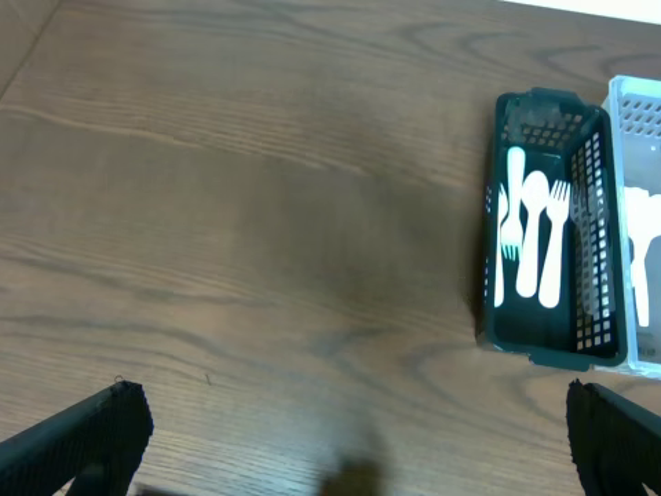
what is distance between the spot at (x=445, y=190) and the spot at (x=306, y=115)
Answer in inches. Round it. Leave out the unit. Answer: 8
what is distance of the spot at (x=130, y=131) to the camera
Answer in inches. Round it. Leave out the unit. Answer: 23
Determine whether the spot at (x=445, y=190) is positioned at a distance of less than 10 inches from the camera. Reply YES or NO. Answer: NO
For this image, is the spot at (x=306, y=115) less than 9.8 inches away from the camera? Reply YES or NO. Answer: NO
